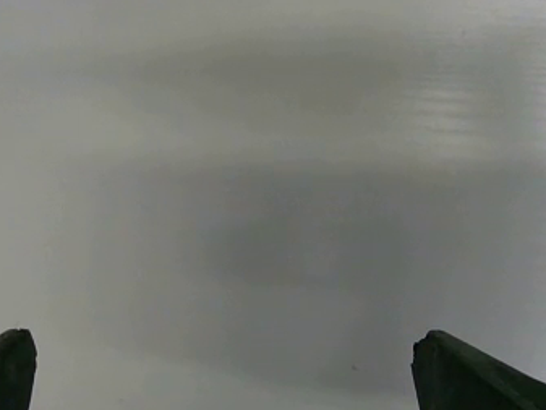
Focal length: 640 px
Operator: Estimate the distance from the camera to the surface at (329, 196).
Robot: Around 25.1 cm.
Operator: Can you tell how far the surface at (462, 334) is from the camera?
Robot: About 24.2 cm.
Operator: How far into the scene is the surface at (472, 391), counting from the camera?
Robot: 11.4 cm.
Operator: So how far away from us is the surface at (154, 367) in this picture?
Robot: Approximately 29.0 cm.
